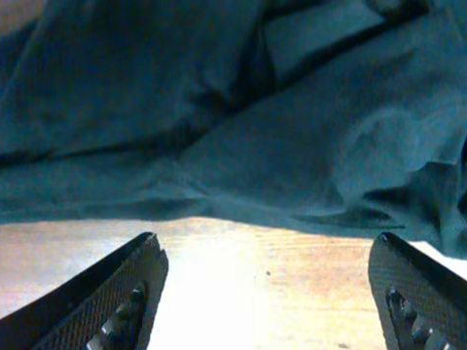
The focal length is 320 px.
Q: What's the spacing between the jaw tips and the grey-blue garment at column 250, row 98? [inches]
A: ~4.2 inches.
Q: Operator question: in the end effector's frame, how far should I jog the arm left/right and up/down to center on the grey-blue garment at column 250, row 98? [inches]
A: Left by 0.3 inches; up by 1.5 inches.
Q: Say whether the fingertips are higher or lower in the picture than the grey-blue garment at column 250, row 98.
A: Lower.
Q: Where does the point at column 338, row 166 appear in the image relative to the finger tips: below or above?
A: Above.
